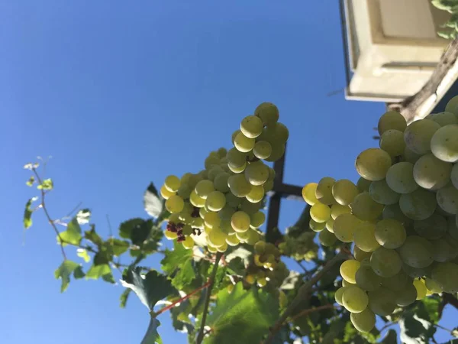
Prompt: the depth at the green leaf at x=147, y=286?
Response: 42.6 cm.

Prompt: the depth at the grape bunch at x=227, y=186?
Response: 41.3 cm.

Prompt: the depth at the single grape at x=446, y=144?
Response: 25.3 cm.

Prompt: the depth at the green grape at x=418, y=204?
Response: 27.4 cm.

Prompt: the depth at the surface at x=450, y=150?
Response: 25.3 cm.

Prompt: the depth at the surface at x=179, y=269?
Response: 56.0 cm.

